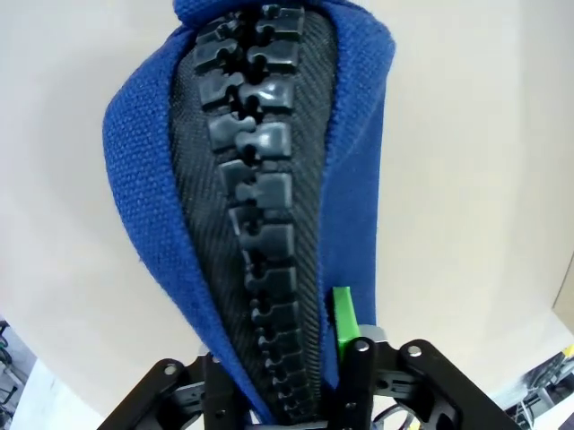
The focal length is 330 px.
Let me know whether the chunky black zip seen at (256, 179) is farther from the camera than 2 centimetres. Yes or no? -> Yes.
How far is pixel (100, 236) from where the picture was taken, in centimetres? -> 15.1 centimetres.
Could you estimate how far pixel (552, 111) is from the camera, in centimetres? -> 14.5 centimetres.
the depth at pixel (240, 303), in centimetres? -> 6.5 centimetres.
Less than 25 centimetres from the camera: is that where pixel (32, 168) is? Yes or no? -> Yes.
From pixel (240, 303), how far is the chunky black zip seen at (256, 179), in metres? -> 0.026 metres.
